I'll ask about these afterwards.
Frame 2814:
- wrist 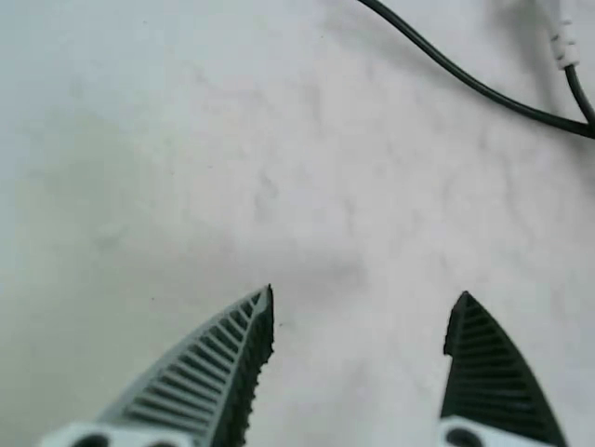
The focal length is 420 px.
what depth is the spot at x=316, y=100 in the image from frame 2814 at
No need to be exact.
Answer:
178 millimetres
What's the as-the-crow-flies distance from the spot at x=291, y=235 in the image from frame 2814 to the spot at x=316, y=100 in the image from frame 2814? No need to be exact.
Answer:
58 millimetres
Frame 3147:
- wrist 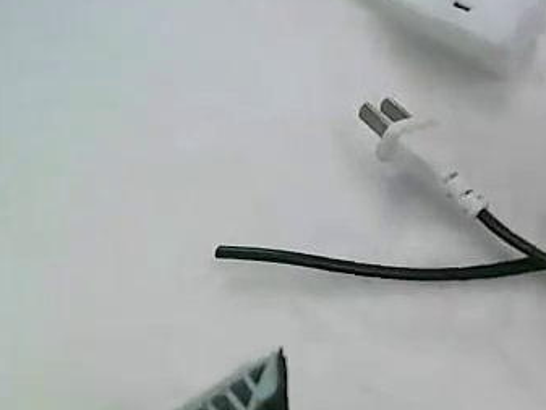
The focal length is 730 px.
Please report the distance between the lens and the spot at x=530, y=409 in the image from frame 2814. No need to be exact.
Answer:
81 millimetres
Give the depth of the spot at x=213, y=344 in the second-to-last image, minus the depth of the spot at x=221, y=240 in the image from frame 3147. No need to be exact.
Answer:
-177 millimetres
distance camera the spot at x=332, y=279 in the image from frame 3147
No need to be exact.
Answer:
252 millimetres
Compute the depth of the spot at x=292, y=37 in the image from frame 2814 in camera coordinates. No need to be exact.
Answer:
182 millimetres
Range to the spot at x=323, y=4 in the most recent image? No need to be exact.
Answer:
286 millimetres
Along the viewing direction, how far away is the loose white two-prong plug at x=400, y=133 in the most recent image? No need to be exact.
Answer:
235 millimetres
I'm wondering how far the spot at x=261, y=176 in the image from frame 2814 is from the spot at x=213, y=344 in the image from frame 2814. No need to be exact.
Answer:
93 millimetres
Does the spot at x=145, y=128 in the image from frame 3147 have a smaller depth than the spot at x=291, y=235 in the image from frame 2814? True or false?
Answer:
false
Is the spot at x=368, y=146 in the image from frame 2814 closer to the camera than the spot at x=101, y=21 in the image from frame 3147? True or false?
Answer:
true
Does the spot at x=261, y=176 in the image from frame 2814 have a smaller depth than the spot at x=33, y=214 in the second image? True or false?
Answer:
true
